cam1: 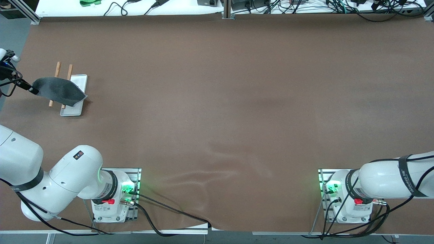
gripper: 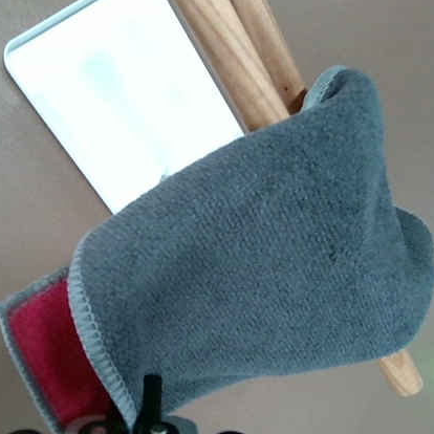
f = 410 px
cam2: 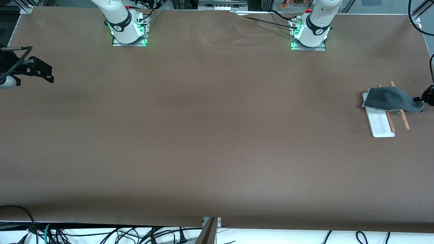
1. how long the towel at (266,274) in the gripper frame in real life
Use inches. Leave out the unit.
5.7
